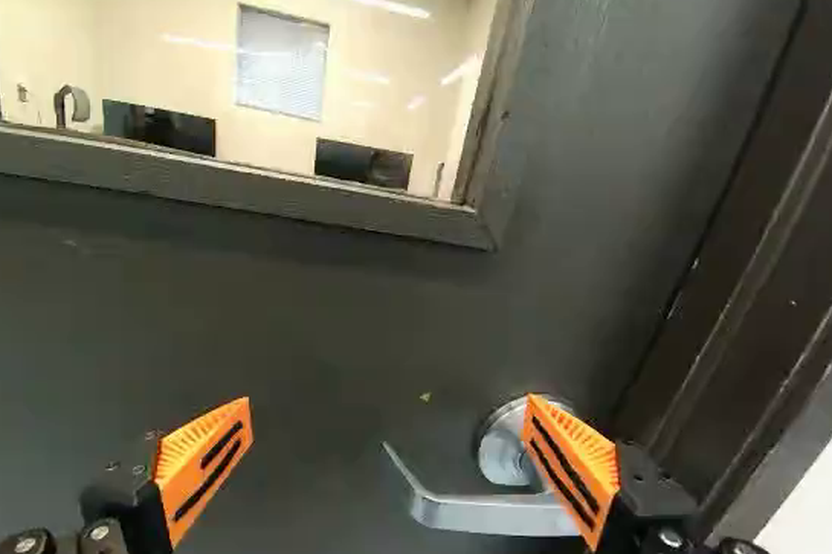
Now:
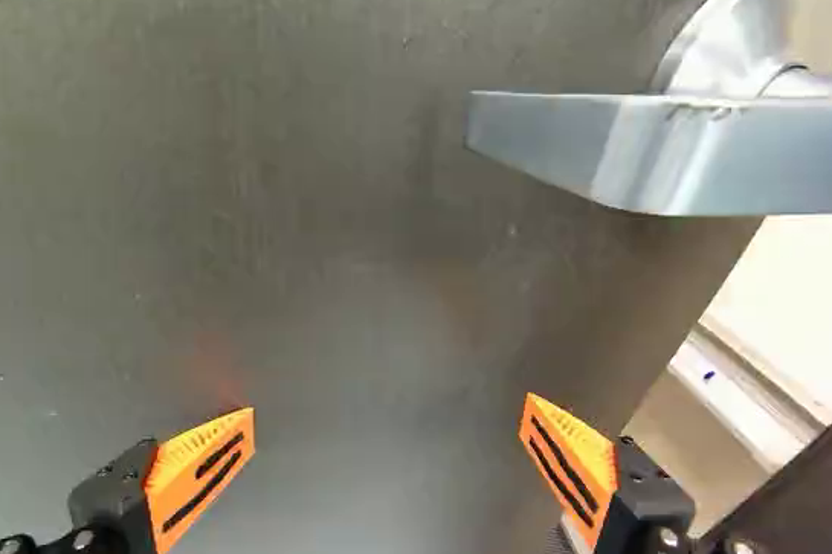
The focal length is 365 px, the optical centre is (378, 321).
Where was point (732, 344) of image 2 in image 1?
hidden
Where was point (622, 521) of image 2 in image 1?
on the gripper
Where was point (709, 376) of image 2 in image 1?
hidden
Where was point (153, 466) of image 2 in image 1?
moved
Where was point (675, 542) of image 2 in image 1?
on the gripper
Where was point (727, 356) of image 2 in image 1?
hidden
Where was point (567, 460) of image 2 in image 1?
on the gripper
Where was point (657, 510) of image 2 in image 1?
on the gripper
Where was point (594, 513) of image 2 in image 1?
on the gripper
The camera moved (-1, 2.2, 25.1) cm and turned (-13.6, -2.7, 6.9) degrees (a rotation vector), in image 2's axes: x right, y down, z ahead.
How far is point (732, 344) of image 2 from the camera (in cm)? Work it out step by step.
Same point in image 1: hidden, so can't triangulate
Depth ≈ 50.0 cm
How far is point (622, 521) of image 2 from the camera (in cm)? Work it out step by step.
Same point in image 1: it moves with the camera, so can't triangulate
Depth ≈ 11.0 cm
